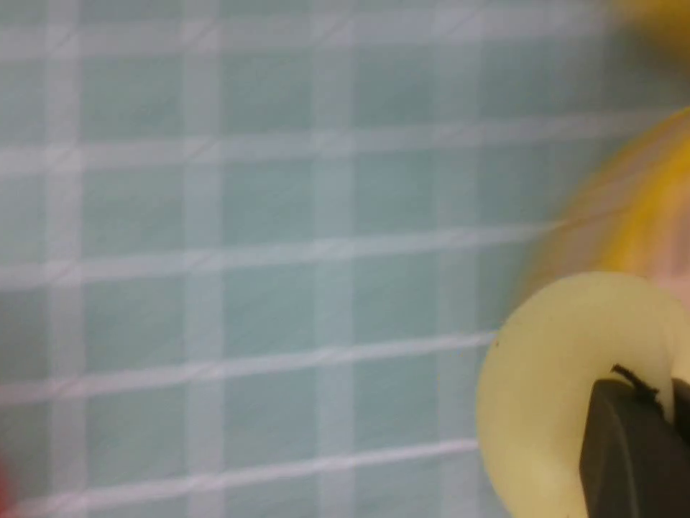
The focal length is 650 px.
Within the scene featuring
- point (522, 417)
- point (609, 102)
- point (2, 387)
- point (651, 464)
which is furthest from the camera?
point (609, 102)

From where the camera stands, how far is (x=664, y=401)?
10.1cm

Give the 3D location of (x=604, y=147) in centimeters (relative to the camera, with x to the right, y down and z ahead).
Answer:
(10.5, -4.5, 25.9)

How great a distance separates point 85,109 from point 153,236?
2.04 inches

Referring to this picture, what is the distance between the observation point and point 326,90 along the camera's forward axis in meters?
0.250

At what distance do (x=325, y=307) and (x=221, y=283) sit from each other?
39mm

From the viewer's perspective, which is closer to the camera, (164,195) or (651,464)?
(651,464)

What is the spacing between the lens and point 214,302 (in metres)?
0.243

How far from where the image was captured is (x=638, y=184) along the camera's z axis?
0.206 m

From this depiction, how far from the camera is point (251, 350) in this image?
0.800ft

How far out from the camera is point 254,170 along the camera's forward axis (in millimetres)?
246

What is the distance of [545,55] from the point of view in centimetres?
25.7

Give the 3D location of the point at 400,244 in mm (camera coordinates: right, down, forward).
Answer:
(22, -5, 250)

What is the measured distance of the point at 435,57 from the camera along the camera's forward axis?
253 mm

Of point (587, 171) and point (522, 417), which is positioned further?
point (587, 171)

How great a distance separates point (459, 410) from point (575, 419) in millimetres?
141

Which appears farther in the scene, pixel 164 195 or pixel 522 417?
pixel 164 195

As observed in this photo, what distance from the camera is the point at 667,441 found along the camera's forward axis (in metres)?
0.087

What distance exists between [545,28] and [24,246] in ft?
0.701

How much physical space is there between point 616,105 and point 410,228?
10.0 centimetres

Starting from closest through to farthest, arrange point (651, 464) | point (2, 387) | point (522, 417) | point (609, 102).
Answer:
point (651, 464) < point (522, 417) < point (2, 387) < point (609, 102)

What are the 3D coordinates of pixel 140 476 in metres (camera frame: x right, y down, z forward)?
(-0.073, 0.078, 0.238)

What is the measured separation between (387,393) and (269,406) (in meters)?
0.045
